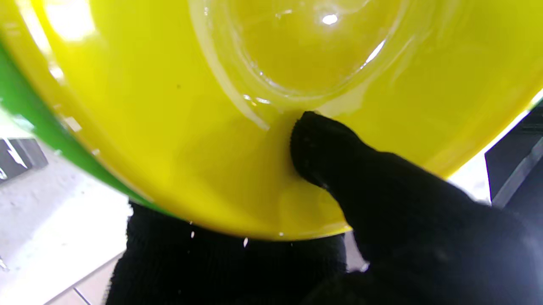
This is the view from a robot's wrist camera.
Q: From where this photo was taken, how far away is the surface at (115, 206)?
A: 0.427 meters.
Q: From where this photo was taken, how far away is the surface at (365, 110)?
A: 0.134 meters.
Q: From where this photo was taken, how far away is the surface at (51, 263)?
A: 0.378 meters.
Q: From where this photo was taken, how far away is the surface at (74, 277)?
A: 0.398 meters.
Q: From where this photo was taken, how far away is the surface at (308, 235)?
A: 0.092 meters.
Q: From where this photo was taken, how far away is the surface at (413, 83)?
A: 0.133 meters.
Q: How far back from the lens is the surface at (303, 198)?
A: 0.099 meters.
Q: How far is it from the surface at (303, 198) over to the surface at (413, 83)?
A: 0.098 meters.
